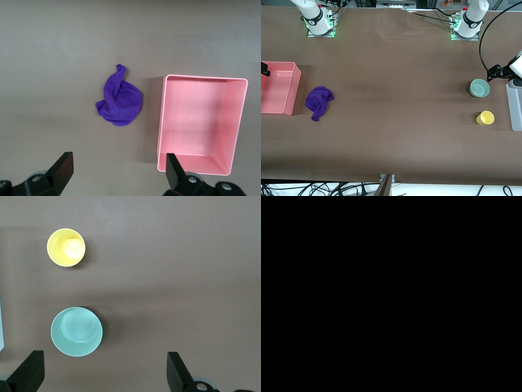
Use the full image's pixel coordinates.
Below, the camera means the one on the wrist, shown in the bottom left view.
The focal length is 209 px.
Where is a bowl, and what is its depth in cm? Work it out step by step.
Position in the image: (76, 332)
Opposite edges: (51, 334), (102, 328)
Size in the image = sqrt((102 - 51)^2 + (334 - 328)^2) = 51 px
True size ≈ 11.9 cm
Distance from the camera = focal length * true size / size in the image = 209 * 11.9 / 51 = 48.8 cm
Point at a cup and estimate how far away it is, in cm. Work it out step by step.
Position in the image: (65, 247)
Opposite edges: (46, 247), (85, 247)
Size in the image = 85 - 46 = 39 px
True size ≈ 8.4 cm
Distance from the camera = focal length * true size / size in the image = 209 * 8.4 / 39 = 45.0 cm
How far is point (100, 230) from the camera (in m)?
0.493
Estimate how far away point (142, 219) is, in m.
0.493
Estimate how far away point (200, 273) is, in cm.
51.6
